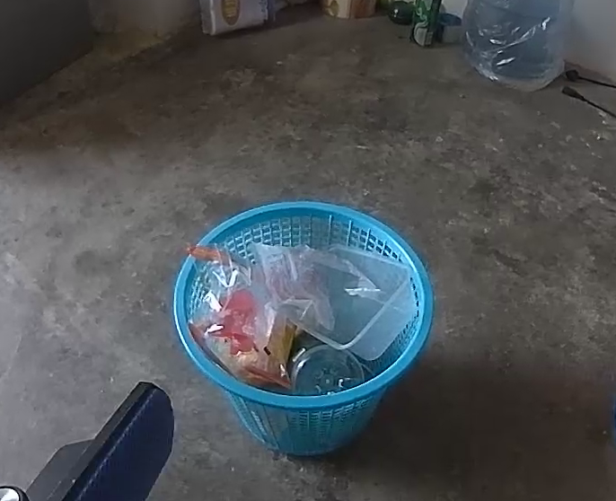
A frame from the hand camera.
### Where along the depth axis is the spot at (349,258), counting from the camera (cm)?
60

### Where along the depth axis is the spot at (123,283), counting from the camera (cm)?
83

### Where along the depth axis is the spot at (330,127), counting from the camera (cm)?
111

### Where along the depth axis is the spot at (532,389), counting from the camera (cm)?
70

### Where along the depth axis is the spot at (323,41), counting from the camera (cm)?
138

